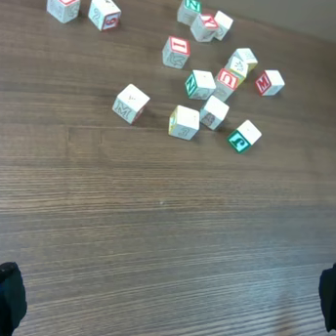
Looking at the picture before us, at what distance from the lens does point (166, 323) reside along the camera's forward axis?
1.017 feet

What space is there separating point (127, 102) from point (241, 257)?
0.226 m

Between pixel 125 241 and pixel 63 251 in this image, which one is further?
pixel 125 241

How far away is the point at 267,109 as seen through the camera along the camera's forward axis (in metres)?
0.506

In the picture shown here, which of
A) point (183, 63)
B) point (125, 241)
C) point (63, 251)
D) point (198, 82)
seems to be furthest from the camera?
point (183, 63)

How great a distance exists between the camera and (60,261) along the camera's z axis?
11.76 inches

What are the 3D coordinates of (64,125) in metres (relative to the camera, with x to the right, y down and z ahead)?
(-0.116, -0.048, 0.358)

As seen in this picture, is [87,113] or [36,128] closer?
[36,128]

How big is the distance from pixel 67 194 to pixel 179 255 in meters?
0.135

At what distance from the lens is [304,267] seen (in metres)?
0.402

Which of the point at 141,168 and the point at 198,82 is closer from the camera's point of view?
the point at 141,168

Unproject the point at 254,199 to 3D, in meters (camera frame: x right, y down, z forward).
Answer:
(0.115, 0.042, 0.418)

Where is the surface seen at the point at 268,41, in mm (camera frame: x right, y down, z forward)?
(193, -241, 596)

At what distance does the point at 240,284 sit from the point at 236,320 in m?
0.038

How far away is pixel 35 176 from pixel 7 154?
3.5 centimetres

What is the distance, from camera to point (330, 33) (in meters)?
0.683

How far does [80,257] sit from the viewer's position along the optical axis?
0.307 metres

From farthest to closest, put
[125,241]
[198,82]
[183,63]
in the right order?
[183,63] → [198,82] → [125,241]

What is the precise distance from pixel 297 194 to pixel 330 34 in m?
0.442

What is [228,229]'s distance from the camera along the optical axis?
383 mm

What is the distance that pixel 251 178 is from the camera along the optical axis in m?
0.432

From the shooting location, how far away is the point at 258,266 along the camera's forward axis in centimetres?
37.7

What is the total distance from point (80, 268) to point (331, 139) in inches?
18.16
